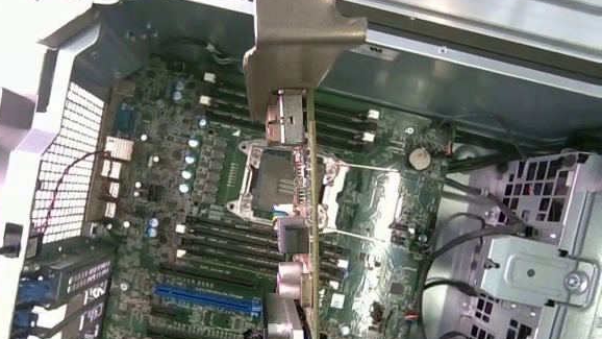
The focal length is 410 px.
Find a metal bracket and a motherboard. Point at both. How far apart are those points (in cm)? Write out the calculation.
Metal bracket: pixel (529, 272), depth ≈ 30.6 cm
Motherboard: pixel (193, 188), depth ≈ 37.5 cm
Difference across the image ≈ 27.4 cm
Depth difference = 37.5 − 30.6 = 6.9 cm
Distance = √(difference across the image² + depth difference²) = √(27.4² + 6.9²) = 28.3 cm
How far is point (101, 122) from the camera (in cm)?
33.3
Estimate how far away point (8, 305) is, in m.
0.227
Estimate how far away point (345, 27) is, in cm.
9.6
